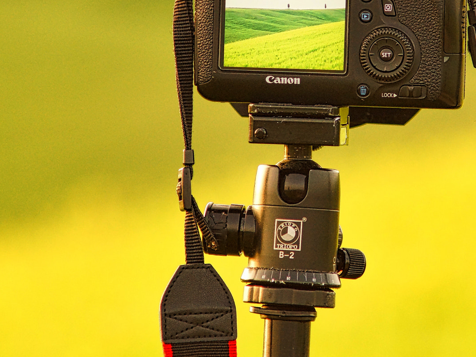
The range from the camera to the camera at 317,37 is 68.6 centimetres.
Going straight from the camera at 317,37 to pixel 310,94 covers 3.1 centimetres.
The control dial at 386,55 is at a depth of 68.6 centimetres.
Measured from the camera, pixel 288,234 is 69.0 centimetres away.
The camera sees pixel 313,36 at a depth of 68.6 centimetres.
